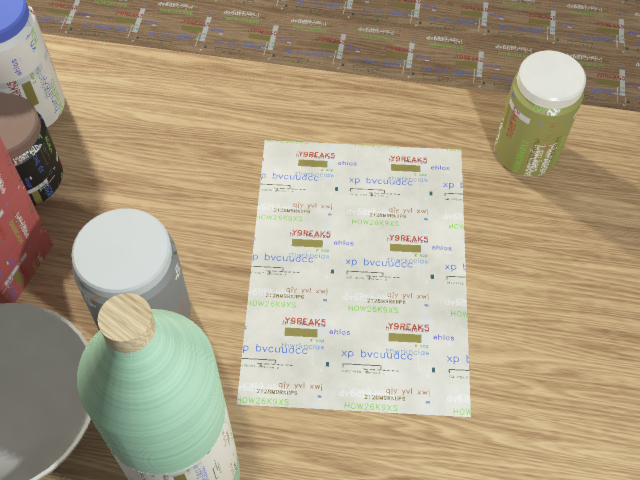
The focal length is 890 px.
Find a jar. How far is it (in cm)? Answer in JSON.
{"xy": [539, 112], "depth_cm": 84.0}
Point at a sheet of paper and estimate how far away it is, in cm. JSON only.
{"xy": [358, 281], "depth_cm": 86.4}
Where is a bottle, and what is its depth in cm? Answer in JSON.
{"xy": [156, 394], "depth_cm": 52.9}
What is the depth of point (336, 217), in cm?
90.2
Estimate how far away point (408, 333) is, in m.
0.836
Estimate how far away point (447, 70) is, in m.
1.952
